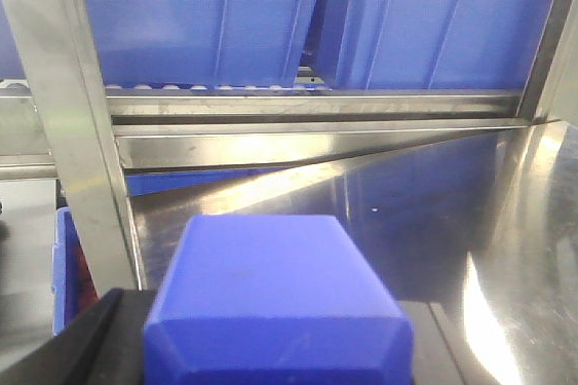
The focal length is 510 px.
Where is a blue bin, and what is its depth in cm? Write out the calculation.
Location: (379, 43)
Opposite edges: (318, 44), (538, 44)
Apparent size = 538 − 318 = 220 px
Real size ≈ 28.8 cm
Depth = focal length × real size ÷ apparent size = 510 × 28.8 ÷ 220 = 66.8 cm
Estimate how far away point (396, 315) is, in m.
0.079
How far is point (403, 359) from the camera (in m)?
0.079
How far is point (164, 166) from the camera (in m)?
0.569
